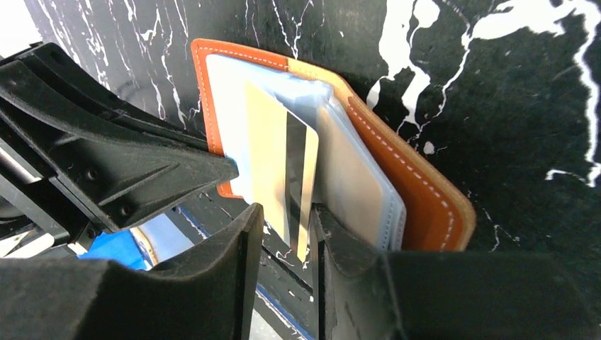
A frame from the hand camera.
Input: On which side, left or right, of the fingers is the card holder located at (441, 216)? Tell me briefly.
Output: The answer is right.
